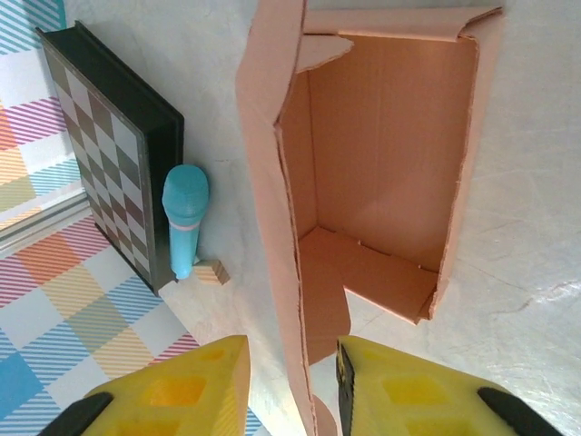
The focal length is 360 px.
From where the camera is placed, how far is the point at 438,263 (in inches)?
8.56

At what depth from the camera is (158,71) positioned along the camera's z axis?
0.323m

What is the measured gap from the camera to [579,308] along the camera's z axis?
0.177 meters

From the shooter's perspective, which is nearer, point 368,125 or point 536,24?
point 536,24

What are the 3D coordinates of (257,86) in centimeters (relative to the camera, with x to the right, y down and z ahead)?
(-0.6, -2.8, 7.5)

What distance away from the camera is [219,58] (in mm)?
260

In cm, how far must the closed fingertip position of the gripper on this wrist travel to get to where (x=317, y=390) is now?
39.8

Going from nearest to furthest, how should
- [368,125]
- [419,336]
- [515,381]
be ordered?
1. [368,125]
2. [515,381]
3. [419,336]

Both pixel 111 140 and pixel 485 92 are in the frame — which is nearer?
pixel 485 92

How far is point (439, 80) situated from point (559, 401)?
0.202 meters

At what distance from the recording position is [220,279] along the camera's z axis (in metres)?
0.442

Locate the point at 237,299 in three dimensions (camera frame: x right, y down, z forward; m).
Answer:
(-0.065, 0.106, 0.472)

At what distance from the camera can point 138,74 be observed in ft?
1.146

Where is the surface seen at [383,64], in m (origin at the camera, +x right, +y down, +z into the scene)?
(0.049, -0.079, 0.180)

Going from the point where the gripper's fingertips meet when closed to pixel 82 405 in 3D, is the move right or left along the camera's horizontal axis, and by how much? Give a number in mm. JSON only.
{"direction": "left", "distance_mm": 36}

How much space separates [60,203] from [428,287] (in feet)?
2.637

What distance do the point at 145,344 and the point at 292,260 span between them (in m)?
0.774

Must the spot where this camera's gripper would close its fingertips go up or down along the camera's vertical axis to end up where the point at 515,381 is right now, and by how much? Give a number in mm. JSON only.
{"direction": "down", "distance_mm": 69}

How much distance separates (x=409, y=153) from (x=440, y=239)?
5.5 centimetres

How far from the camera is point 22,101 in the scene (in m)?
0.491

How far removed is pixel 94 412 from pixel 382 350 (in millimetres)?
58

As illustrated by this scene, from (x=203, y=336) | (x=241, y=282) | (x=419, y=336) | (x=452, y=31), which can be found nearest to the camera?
(x=452, y=31)

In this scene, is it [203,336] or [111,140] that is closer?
[111,140]

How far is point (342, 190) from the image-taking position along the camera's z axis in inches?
9.55

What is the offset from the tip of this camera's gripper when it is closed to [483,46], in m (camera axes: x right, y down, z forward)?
(0.071, -0.099, 0.038)

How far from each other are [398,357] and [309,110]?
0.593 ft

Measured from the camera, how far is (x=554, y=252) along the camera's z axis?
0.562 ft
